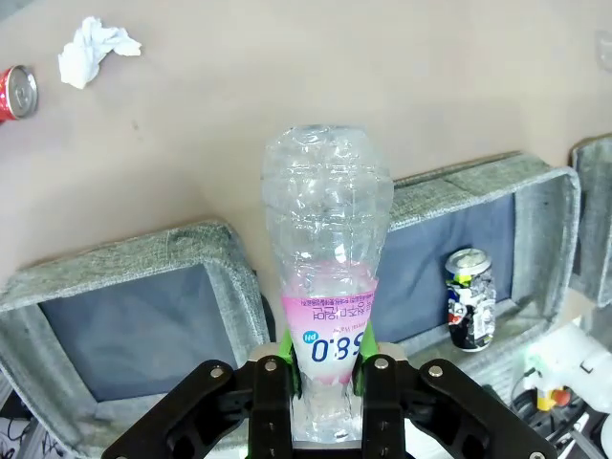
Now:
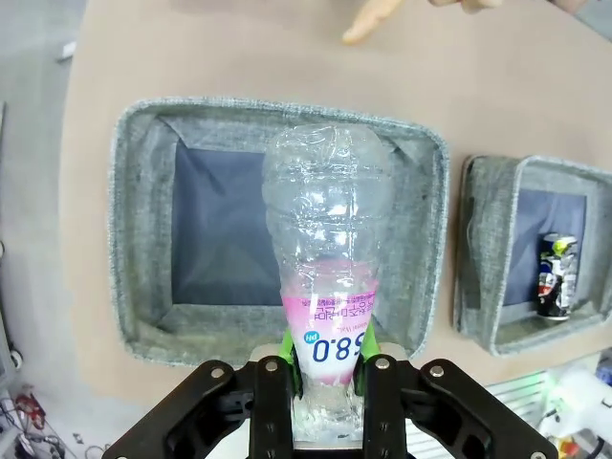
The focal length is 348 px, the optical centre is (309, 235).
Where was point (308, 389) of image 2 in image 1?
moved
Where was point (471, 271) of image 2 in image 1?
hidden
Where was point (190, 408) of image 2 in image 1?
on the gripper
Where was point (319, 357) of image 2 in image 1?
moved
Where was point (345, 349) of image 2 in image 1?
moved
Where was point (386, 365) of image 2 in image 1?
on the gripper
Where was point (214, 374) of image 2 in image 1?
on the gripper
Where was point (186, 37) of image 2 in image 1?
[55, 214]
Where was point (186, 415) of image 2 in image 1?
on the gripper
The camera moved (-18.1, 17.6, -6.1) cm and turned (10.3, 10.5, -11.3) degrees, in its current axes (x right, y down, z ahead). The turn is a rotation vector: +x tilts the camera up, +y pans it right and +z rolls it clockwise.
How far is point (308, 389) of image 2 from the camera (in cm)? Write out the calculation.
In image 1: it moved, so can't triangulate
Estimated depth ≈ 11.8 cm
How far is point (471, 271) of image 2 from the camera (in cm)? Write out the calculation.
In image 1: hidden, so can't triangulate
Estimated depth ≈ 35.6 cm
